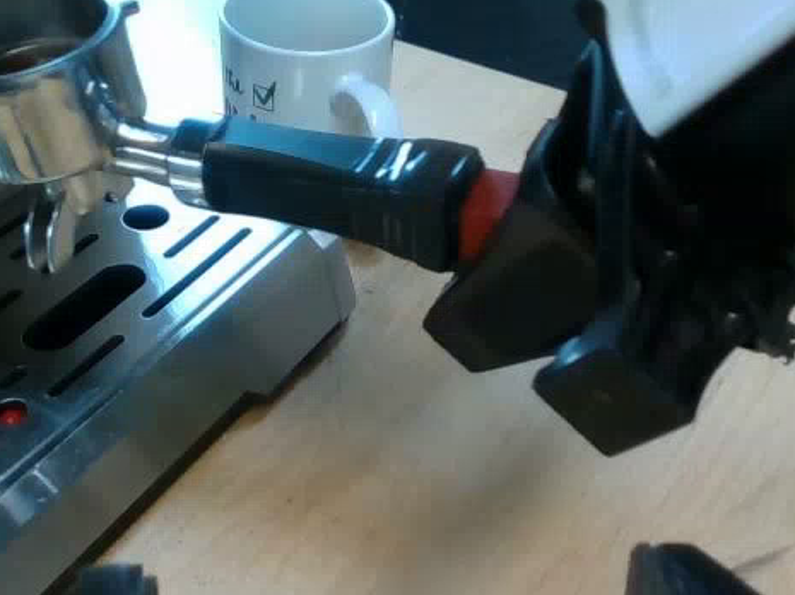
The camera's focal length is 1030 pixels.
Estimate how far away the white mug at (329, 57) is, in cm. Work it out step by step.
Physical size ≈ 7.7 cm
Opposite edges: (223, 57), (392, 57)
Apparent size = 392 - 223 = 169 px
Distance from the camera = focal length · physical size / apparent size = 1030 · 7.7 / 169 = 46.9 cm
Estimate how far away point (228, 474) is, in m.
0.399
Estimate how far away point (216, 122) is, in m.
0.276
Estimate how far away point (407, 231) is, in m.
0.256
